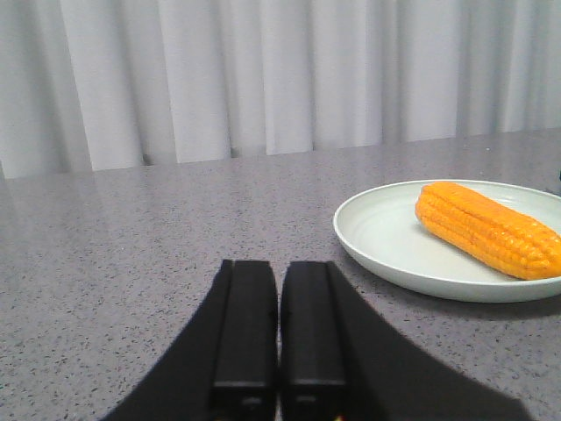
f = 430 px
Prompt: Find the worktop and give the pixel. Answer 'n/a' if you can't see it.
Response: (132,246)

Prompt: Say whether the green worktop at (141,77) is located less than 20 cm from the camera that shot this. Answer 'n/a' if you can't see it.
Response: n/a

